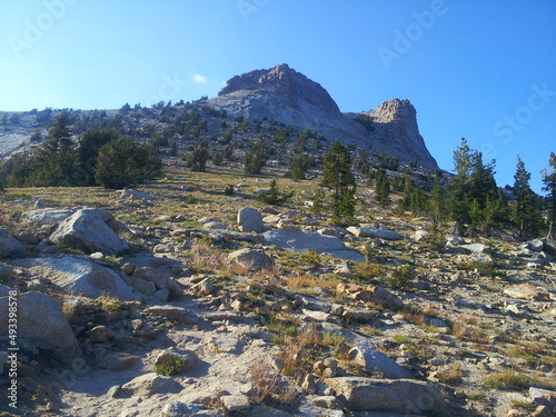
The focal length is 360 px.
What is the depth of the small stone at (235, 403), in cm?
397.1
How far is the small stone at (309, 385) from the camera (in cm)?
466.4
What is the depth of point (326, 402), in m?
4.355
